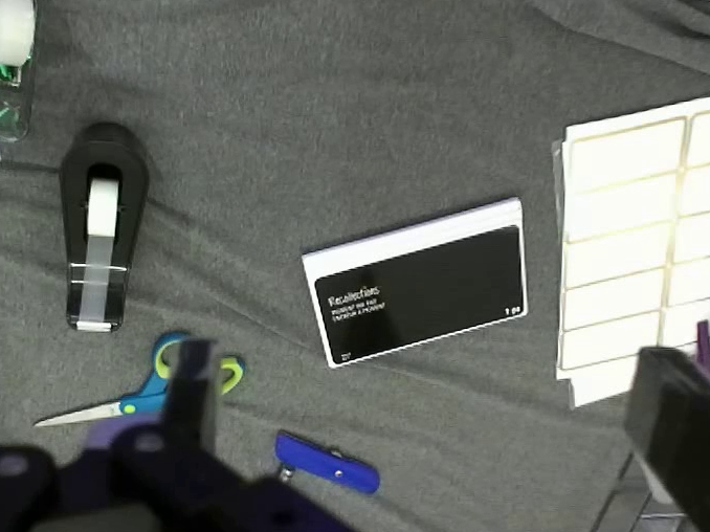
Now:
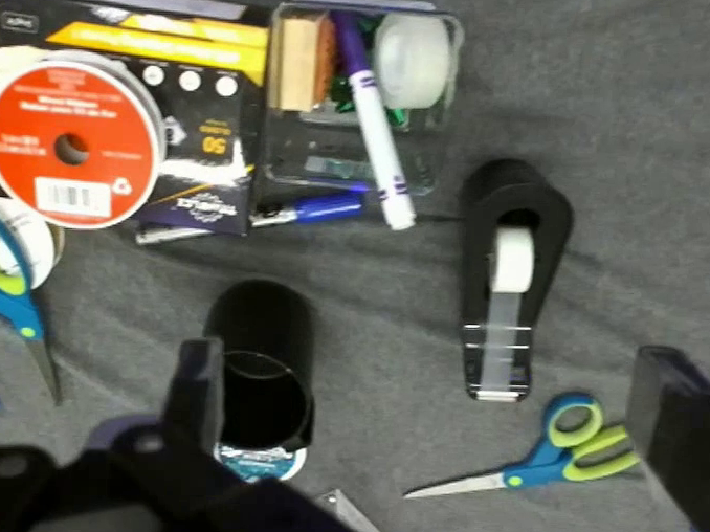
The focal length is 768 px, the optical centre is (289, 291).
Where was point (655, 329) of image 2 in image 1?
[238, 278]
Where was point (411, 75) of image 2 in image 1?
[0, 34]
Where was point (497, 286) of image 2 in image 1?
[91, 229]
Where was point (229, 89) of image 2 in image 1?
out of view
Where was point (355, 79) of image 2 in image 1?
out of view
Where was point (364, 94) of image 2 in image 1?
out of view
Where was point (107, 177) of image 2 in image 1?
out of view
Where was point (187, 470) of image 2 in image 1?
on the gripper
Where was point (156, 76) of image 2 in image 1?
out of view
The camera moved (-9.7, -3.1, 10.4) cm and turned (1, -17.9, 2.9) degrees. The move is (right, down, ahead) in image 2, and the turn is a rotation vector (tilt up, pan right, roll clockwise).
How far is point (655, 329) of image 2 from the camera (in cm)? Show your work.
Match in image 1: (238, 278)
Lens distortion: small
Corrected for the turn = (238, 278) rotated by (-1, 17.9, -2.9) degrees = (482, 288)
Shift in x = 482 - 655 = -173 px
Pixels from centre = 482 - 289 = 193 px
Depth = (focal length * move right - pixels from centre * move ahead) / shift = (768 * (-9.7) - 193 * 10.4) / (-173) = (-7449.6 - 2007.2) / (-173) = -9456.8 / (-173) = 54.7 cm
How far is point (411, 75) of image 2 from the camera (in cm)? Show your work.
Match in image 1: (0, 34)
Lens distortion: small
Corrected for the turn = (0, 34) rotated by (-1, 17.9, -2.9) degrees = (242, 73)
Shift in x = 242 - 411 = -169 px
Pixels from centre = 242 - 289 = -47 px
Depth = (focal length * move right - pixels from centre * move ahead) / shift = (768 * (-9.7) - (-47) * 10.4) / (-169) = (-7449.6 - (-488.8)) / (-169) = -6960.8 / (-169) = 41.2 cm
